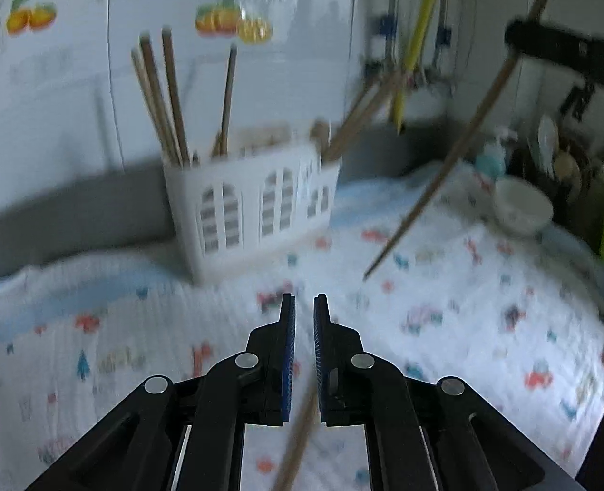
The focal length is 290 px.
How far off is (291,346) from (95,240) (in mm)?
317

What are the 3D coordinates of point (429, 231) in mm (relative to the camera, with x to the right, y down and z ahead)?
(190, -19, 409)

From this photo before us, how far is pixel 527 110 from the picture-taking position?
482 mm

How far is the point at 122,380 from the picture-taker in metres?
0.204

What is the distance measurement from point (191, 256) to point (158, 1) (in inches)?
10.99

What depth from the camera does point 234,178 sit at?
0.796 feet

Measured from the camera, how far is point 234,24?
0.859 ft

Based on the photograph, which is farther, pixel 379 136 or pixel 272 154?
pixel 379 136

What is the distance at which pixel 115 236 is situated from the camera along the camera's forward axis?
304mm

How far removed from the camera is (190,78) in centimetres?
27.7

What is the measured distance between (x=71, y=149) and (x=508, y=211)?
2.023 feet

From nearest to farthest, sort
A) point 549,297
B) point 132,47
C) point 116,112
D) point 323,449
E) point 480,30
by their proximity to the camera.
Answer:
point 323,449 → point 132,47 → point 116,112 → point 549,297 → point 480,30

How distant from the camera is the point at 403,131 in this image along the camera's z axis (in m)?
0.490

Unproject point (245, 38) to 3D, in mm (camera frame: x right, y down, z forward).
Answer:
(-68, -244, 281)

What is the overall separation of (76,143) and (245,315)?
0.874 ft

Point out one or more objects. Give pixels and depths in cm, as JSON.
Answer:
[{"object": "utensil holder", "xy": [254, 202], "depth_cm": 27.2}]

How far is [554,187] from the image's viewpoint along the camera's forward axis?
0.392 metres

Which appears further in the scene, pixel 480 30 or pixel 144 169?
pixel 480 30
